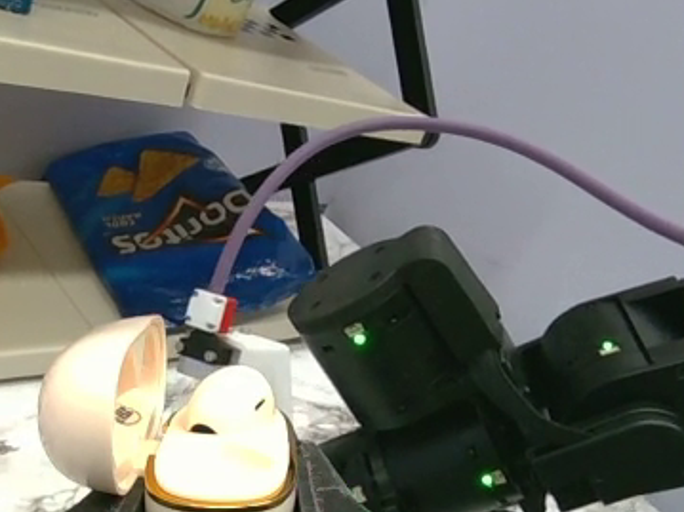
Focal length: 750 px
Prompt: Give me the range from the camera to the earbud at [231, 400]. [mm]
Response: Around 129 millimetres.

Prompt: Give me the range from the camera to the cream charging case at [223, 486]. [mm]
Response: Around 106 millimetres.

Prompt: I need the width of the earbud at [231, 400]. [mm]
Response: Roughly 16 millimetres.

